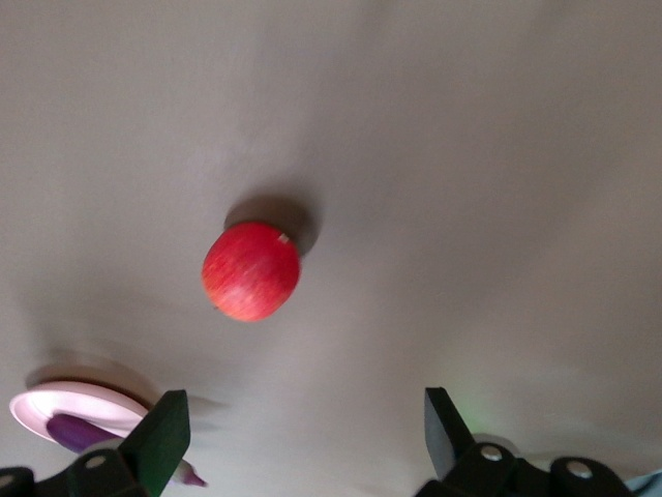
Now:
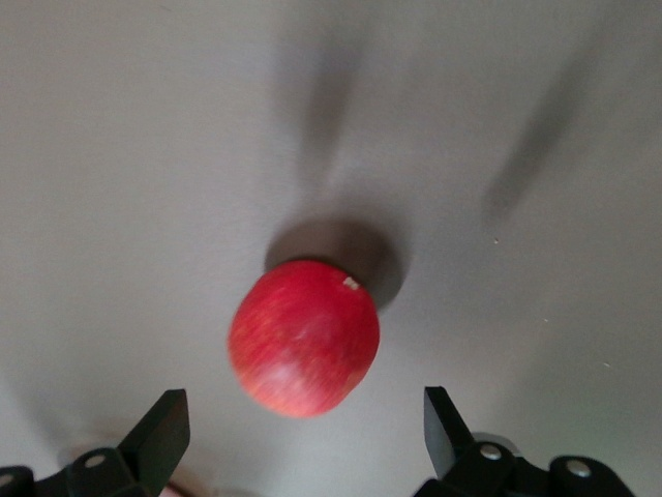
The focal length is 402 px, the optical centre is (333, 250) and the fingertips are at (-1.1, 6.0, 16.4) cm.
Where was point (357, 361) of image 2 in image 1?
[287, 285]
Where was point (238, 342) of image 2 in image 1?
[211, 273]
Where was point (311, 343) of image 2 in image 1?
[258, 273]
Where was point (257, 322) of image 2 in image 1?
[223, 261]
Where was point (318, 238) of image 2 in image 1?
[263, 207]
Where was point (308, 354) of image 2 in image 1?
[256, 280]
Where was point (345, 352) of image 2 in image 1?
[279, 279]
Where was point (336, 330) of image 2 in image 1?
[274, 266]
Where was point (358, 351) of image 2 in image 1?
[287, 279]
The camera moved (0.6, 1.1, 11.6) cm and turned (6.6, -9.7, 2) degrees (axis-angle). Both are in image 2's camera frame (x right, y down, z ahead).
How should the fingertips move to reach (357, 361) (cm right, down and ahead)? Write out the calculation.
Same point in image 1: (287, 285)
Lens distortion: small
Corrected for the turn = (287, 285) rotated by (-6.6, 9.7, -2) degrees = (357, 333)
Disparity in y = 333 - 361 = -28 px
Pixels from centre = 333 - 250 = 83 px
Depth = (focal length * move down - pixels from centre * move ahead) / disparity = (402 * 1.1 - 83 * 11.6) / (-28) = (442.2 - 962.8) / (-28) = -520.6 / (-28) = 18.6 cm
Right of the camera = (x - centre x) * depth / focal length = (357 - 333) * 18.6 / 402 = 1.1 cm
Down from the camera = (y - centre y) * depth / focal length = (361 - 250) * 18.6 / 402 = 5.1 cm
From the fingertips = (right, down, depth) - fingertips = (1.1, 5.1, 18.6) - (-1.1, 6.0, 16.4) = (2.2, -0.9, 2.2) cm
If I closed now, would that point be between the fingertips? no
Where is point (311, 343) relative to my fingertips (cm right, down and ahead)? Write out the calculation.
Same point in image 1: (258, 273)
Lens distortion: small
Corrected for the turn = (258, 273) rotated by (-6.6, 9.7, -2) degrees = (328, 321)
Disparity in y = 321 - 343 = -22 px
Pixels from centre = 321 - 250 = 71 px
Depth = (focal length * move down - pixels from centre * move ahead) / disparity = (402 * 1.1 - 71 * 11.6) / (-22) = (442.2 - 823.6) / (-22) = -381.4 / (-22) = 17.3 cm
Right of the camera = (x - centre x) * depth / focal length = (311 - 333) * 17.3 / 402 = -0.9 cm
Down from the camera = (y - centre y) * depth / focal length = (343 - 250) * 17.3 / 402 = 4.0 cm
From the fingertips = (right, down, depth) - fingertips = (-0.9, 4.0, 17.3) - (-1.1, 6.0, 16.4) = (0.2, -2.0, 0.9) cm
If I closed now, would that point be between the fingertips? no
